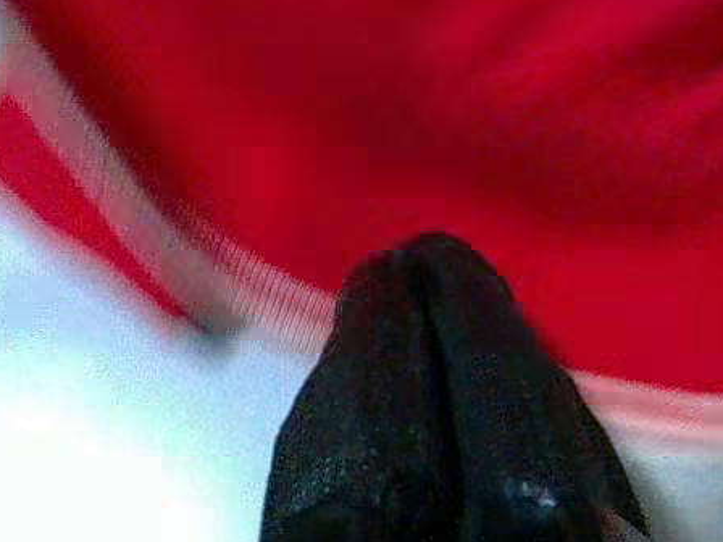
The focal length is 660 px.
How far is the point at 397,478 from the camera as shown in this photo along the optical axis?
0.185 ft

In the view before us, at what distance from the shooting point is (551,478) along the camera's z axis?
57 mm

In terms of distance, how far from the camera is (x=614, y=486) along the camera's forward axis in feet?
0.21

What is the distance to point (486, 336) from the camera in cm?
6.9

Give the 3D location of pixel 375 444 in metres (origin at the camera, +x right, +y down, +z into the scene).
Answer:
(0.001, 0.015, 0.058)

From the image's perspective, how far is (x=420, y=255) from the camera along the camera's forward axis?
8.7 centimetres

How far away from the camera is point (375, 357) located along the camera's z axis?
6.7 cm

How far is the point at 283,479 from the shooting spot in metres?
0.07

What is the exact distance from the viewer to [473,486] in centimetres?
6.1

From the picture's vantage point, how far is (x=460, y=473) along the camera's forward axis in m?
0.06

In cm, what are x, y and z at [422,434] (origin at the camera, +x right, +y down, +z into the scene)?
(0.5, 1.5, 6.0)

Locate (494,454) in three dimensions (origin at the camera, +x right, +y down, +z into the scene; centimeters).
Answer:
(1.2, 1.7, 6.0)
